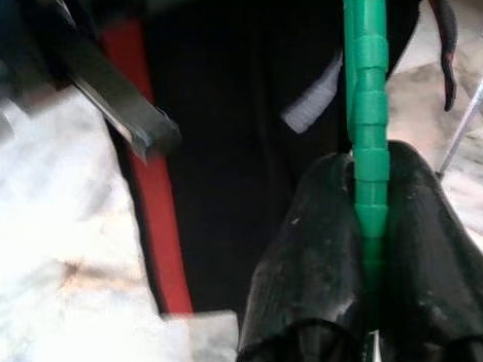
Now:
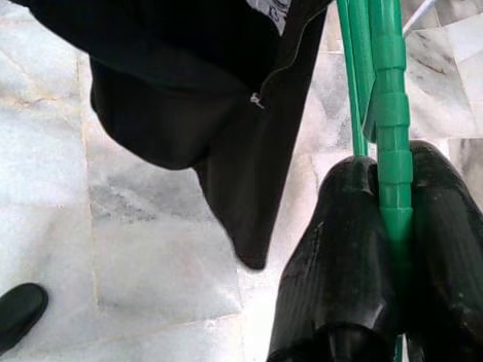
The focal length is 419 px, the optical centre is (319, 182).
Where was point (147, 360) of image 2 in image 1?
out of view
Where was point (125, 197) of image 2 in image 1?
[227, 357]
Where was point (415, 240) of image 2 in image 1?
on the gripper
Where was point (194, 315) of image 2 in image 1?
out of view
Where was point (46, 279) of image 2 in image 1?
out of view
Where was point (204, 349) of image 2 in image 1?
out of view
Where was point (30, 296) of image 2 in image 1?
out of view
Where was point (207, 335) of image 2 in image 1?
out of view
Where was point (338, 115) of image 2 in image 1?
hidden
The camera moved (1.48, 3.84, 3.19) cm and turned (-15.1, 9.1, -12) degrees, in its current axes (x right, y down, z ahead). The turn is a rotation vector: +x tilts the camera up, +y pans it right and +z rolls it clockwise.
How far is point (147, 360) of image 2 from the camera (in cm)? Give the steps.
Match in image 1: out of view, so can't triangulate
Estimated depth ≈ 72.1 cm
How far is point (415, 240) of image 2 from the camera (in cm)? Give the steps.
Match in image 1: it moves with the camera, so can't triangulate
Estimated depth ≈ 6.6 cm
